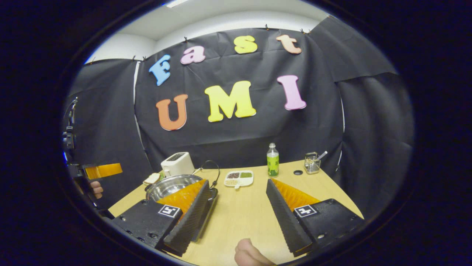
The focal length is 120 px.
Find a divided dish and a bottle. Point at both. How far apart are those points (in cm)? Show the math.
Divided dish: pixel (239, 178), depth ≈ 62.8 cm
Bottle: pixel (273, 160), depth ≈ 57.4 cm
Offset in the image plane ≈ 21.2 cm
Depth offset = 62.8 - 57.4 = 5.4 cm
Distance = sqrt(offset in the image plane^2 + depth offset^2) = sqrt(21.2^2 + 5.4^2) = 21.9 cm
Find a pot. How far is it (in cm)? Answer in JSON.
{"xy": [169, 185], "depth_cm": 47.3}
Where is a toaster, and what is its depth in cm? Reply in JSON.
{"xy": [177, 164], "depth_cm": 59.3}
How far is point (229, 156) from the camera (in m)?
0.909
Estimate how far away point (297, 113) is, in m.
0.787
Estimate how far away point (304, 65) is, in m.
0.680
